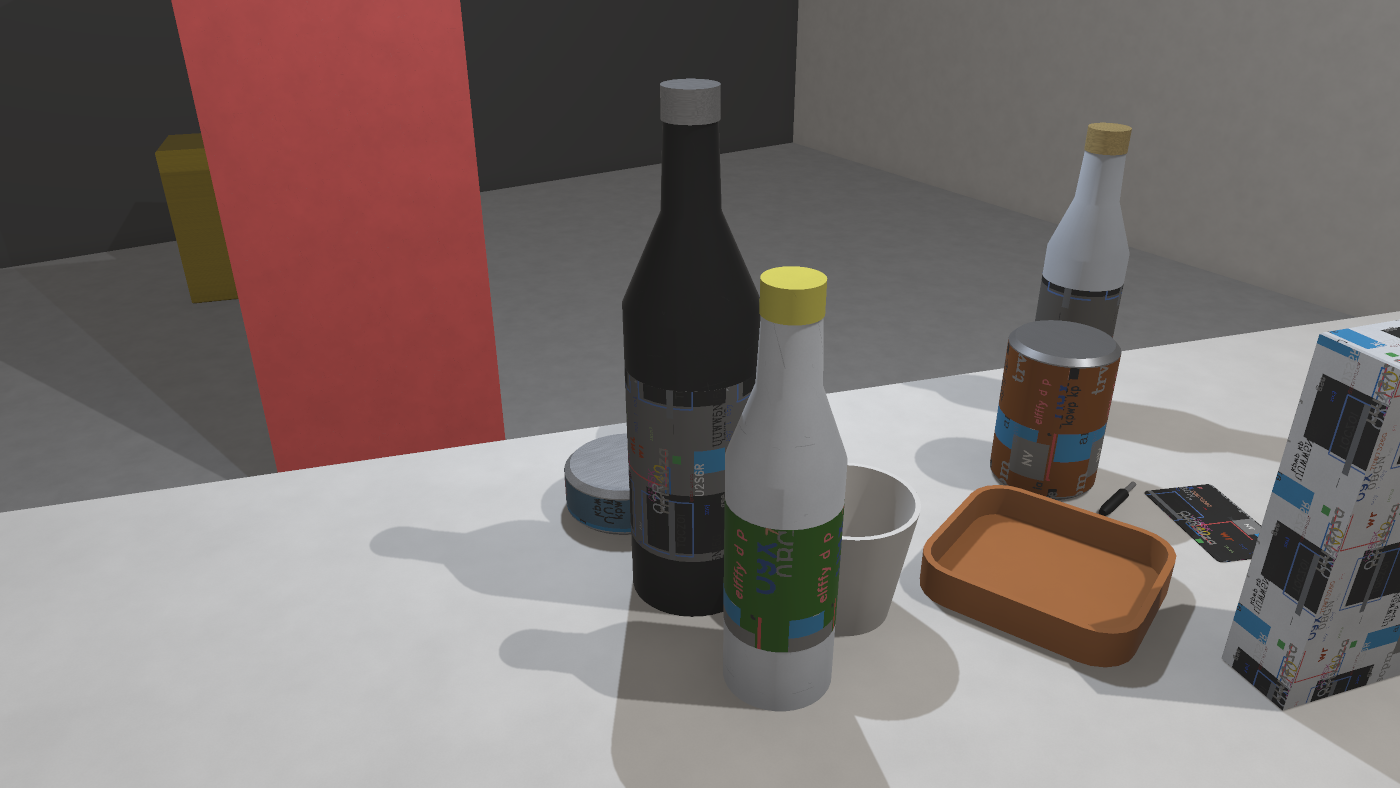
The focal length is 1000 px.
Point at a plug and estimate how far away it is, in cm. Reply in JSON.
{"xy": [1116, 500], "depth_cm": 69.4}
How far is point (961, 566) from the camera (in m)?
0.635
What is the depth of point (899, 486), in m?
0.589
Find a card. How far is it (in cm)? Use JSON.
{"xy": [1210, 520], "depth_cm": 68.4}
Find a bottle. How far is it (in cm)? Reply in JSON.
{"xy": [686, 364], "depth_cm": 52.1}
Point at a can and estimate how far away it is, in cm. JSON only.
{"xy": [1054, 407], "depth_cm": 67.3}
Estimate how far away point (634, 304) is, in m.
0.526
